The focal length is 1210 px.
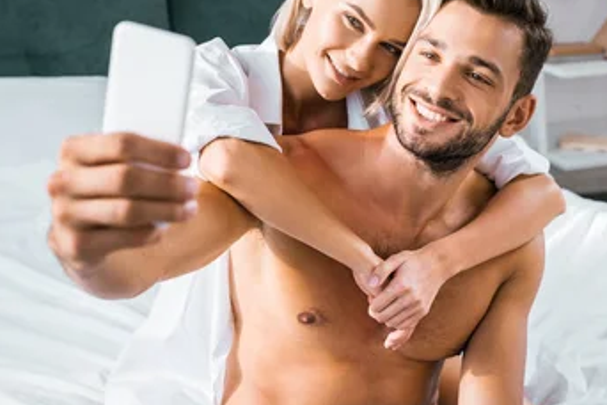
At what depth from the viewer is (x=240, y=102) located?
190 cm

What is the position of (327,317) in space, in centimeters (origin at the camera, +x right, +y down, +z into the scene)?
(3, 16, 171)

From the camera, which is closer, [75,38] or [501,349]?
[501,349]

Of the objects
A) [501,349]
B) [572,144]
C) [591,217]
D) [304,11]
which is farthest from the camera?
[572,144]

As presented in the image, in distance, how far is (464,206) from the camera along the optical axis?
1.80m

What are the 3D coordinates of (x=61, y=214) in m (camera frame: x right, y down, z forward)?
(-0.19, 0.01, 0.95)

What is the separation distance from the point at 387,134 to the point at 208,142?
0.85 feet

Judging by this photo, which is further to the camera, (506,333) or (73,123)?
(73,123)

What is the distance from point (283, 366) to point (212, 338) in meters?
0.20

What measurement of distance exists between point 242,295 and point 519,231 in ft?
1.35

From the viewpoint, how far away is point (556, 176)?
4.28 metres

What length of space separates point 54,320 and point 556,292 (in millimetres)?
1017

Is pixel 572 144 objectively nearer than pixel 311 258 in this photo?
No

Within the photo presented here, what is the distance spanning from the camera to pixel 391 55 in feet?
5.90

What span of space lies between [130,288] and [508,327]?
26.1 inches

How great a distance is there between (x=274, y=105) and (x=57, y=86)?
119 cm

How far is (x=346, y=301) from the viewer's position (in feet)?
5.61

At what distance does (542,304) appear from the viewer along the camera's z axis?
2.44 meters

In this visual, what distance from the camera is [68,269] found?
104 cm

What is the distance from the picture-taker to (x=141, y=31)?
2.65 ft

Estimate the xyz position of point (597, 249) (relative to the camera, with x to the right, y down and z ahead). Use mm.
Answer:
(643, 103, 2664)

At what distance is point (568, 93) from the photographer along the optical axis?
4297mm

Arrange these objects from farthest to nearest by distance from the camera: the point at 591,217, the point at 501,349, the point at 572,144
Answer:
the point at 572,144 → the point at 591,217 → the point at 501,349
